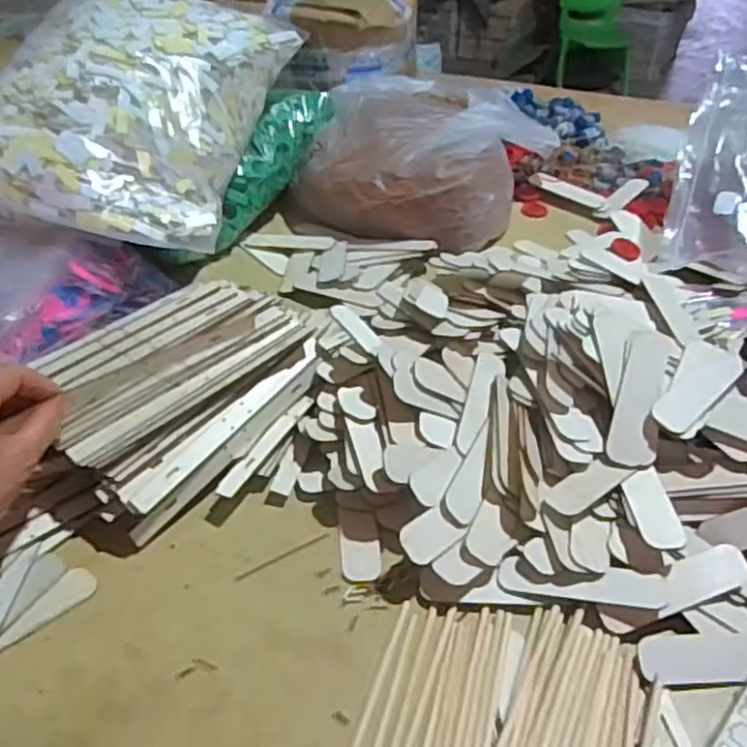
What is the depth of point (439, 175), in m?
0.828
